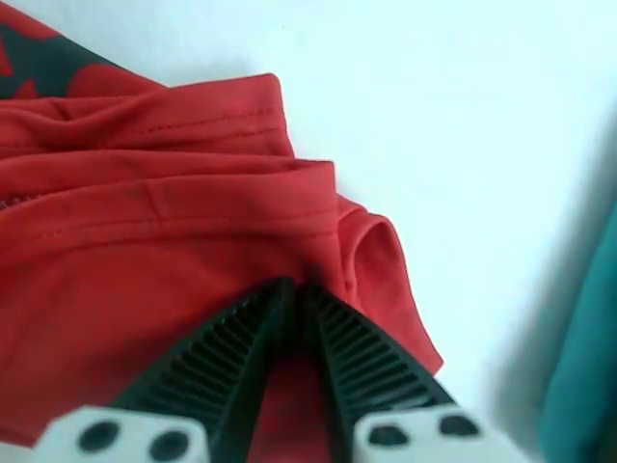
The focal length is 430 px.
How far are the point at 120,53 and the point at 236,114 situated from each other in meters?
0.044

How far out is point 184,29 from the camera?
13.9cm

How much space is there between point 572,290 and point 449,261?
45mm

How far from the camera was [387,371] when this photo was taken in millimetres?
92

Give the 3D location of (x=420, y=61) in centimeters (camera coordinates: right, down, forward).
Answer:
(3.5, -5.8, 14.9)

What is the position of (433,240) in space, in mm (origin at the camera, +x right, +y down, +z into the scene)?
(39, 3, 146)

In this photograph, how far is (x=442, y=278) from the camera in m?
0.146

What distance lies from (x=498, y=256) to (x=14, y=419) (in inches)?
6.05

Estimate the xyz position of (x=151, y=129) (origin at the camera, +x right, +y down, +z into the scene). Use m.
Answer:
(-0.048, -0.029, 0.126)

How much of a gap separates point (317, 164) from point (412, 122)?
0.138ft

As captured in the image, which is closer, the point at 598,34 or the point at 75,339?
the point at 75,339

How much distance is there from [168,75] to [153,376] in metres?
0.094

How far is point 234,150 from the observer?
0.131 m

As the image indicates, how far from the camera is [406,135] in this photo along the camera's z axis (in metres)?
0.147

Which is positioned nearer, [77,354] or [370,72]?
[77,354]

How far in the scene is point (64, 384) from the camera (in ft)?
0.396

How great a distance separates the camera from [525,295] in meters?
0.150

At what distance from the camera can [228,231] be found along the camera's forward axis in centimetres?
12.8

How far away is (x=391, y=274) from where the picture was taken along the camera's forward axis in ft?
0.451

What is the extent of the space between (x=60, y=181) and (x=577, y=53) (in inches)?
6.97

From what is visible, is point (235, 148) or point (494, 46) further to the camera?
point (494, 46)
